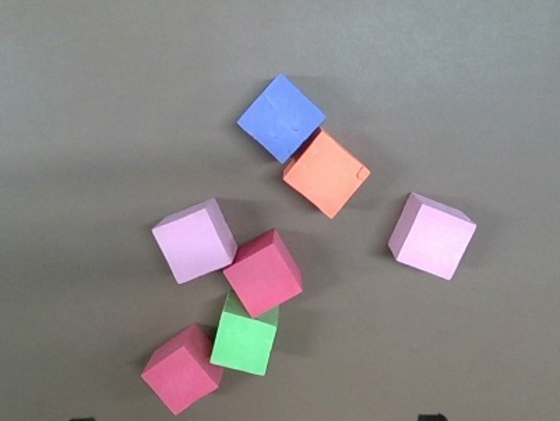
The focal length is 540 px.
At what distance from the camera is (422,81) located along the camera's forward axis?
0.553 meters

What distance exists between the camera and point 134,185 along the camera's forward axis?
58.8 centimetres

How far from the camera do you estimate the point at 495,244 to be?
0.584 meters

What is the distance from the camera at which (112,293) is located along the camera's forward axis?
0.614m

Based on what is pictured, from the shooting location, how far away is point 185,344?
56.7 centimetres

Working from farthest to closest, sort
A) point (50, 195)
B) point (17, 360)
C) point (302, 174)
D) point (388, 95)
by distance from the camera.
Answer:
point (17, 360)
point (50, 195)
point (388, 95)
point (302, 174)

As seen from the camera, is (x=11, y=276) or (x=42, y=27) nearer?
(x=42, y=27)

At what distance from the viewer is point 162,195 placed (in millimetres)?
589

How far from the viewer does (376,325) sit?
0.609 meters

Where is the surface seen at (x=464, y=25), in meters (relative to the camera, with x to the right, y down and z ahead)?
(0.185, -0.184, 0.539)

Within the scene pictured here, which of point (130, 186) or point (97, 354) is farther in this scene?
point (97, 354)

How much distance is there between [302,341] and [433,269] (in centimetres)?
17.9

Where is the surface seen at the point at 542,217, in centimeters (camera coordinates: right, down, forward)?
(28.4, 0.7, 57.5)

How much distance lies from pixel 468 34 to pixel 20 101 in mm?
467

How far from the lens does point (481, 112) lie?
0.556m

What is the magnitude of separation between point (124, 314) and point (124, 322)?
1.0 cm

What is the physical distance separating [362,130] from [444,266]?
163 mm

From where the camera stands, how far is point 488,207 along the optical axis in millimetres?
576

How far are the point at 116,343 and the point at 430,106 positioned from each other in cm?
43.8

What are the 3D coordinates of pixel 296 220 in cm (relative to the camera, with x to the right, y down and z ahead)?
(1.8, 1.1, 59.0)

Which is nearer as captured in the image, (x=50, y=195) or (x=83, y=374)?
(x=50, y=195)

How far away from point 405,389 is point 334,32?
40.6 centimetres

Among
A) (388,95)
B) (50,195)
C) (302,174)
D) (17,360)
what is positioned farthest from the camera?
(17,360)
